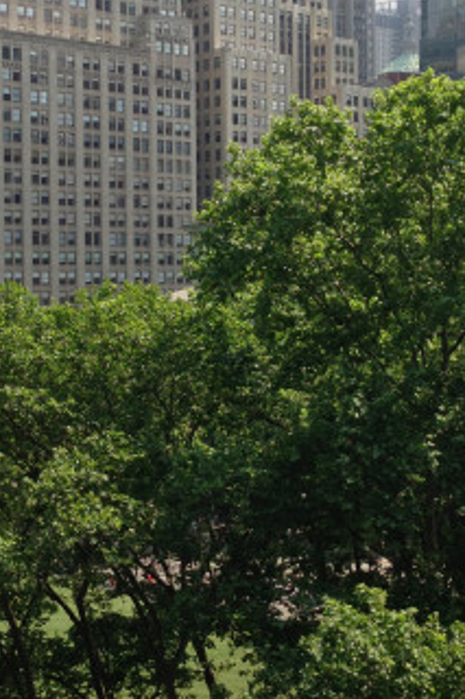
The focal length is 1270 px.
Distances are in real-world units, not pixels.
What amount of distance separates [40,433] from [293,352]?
6.45 meters

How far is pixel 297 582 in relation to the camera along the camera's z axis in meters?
26.0

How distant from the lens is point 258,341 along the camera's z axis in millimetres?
30324

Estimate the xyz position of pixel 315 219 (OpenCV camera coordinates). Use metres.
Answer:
(1.95, -3.05, 29.74)

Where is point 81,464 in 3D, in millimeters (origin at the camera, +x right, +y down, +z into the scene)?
(-3050, 2311, 25904)

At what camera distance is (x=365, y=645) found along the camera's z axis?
19488mm

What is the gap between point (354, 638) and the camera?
64.5 feet

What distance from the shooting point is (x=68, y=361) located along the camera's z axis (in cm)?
2874

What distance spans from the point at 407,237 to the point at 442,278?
1261mm

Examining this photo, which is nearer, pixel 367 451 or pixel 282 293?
pixel 367 451

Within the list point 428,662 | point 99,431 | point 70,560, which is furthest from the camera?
point 99,431

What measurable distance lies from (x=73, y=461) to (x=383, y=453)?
240 inches

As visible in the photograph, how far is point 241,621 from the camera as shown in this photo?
82.6ft

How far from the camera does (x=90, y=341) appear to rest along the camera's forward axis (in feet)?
95.4

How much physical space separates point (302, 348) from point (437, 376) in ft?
12.4

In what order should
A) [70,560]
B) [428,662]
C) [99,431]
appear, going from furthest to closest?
[99,431], [70,560], [428,662]

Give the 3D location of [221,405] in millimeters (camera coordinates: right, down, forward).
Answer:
(-265, 1342, 30975)

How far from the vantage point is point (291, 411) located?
28352 mm

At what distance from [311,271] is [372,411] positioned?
17.7 ft

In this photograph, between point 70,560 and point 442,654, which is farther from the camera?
point 70,560

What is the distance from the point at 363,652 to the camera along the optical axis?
64.4 feet

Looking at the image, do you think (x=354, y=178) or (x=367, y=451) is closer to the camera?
(x=367, y=451)

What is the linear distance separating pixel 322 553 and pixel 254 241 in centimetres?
813
